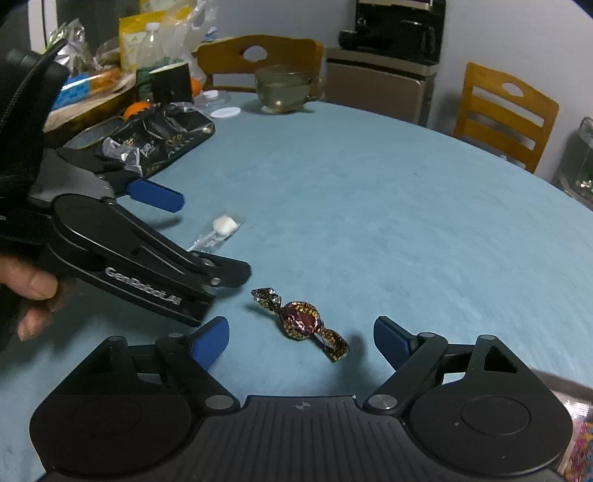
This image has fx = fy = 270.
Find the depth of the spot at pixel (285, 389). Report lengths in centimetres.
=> Looking through the camera, the spot at pixel (285, 389) is about 16.3 centimetres away.
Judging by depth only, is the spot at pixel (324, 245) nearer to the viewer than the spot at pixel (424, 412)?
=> nope
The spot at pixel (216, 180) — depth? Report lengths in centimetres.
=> The spot at pixel (216, 180) has a depth from the camera of 32.8 centimetres.
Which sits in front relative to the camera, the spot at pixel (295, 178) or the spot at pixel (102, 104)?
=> Comparing how far the spot at pixel (295, 178) and the spot at pixel (102, 104) are from the camera, the nearer is the spot at pixel (295, 178).
